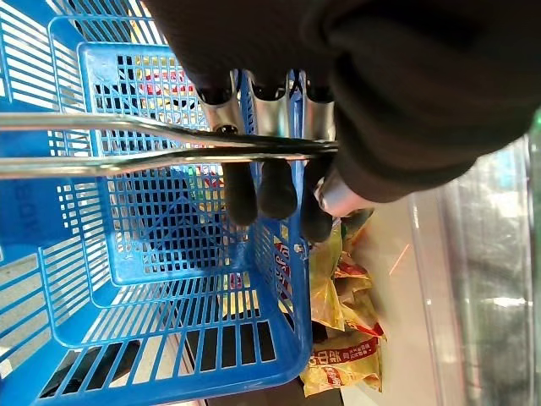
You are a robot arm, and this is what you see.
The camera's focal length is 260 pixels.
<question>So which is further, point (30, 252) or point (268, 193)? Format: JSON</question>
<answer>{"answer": "point (30, 252)"}</answer>
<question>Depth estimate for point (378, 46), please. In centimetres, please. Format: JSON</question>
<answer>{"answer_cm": 4.8}</answer>
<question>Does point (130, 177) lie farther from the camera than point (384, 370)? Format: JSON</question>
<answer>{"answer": false}</answer>
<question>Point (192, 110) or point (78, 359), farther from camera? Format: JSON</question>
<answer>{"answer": "point (192, 110)"}</answer>
